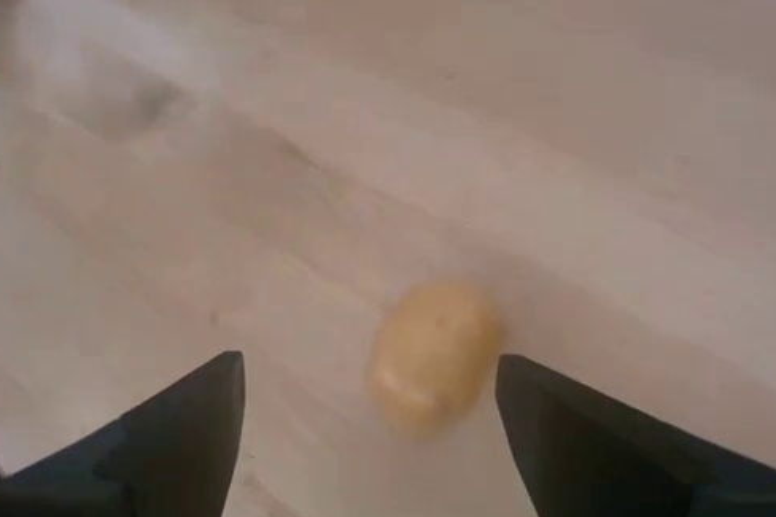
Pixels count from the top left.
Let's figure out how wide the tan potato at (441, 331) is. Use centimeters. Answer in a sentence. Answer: That'd be about 4.3 cm.
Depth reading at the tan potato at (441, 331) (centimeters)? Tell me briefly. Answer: Somewhere near 18.2 cm.
